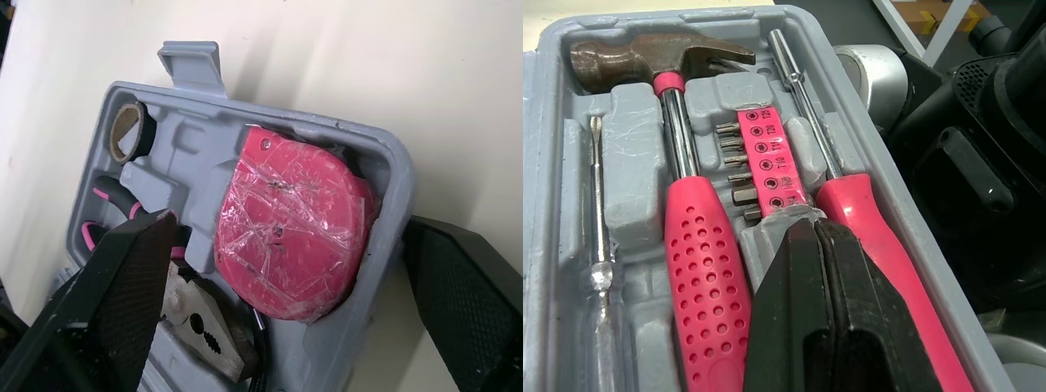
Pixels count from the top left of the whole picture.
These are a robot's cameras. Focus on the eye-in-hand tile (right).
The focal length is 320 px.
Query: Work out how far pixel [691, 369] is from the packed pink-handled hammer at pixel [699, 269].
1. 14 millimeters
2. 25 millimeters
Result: 2
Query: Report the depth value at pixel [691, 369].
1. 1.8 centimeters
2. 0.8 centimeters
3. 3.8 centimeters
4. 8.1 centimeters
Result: 4
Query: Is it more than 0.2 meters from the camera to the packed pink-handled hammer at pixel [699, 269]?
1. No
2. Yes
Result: 1
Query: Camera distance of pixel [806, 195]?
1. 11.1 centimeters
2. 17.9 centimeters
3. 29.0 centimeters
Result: 1
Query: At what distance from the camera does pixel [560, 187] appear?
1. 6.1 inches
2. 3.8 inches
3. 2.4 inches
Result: 2
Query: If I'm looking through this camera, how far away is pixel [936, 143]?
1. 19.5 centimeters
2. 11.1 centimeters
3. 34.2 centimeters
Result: 1
